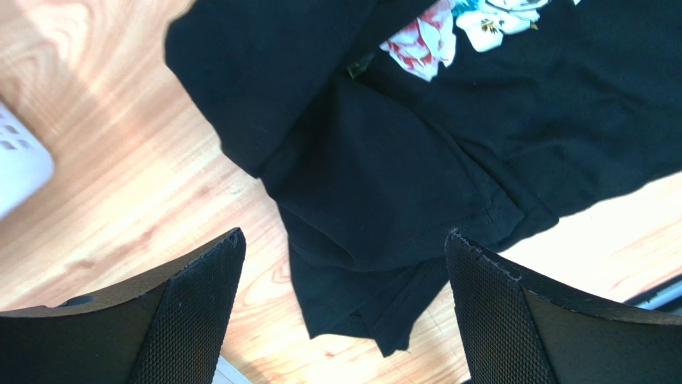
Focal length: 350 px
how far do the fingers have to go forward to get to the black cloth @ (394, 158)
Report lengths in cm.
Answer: 5.7 cm along the approach axis.
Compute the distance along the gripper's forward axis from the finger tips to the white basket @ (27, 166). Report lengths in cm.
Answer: 5.9 cm in the pointing direction.
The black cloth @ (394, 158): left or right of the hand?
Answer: Easy: right.
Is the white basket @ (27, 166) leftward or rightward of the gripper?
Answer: Pretty sure it's left.
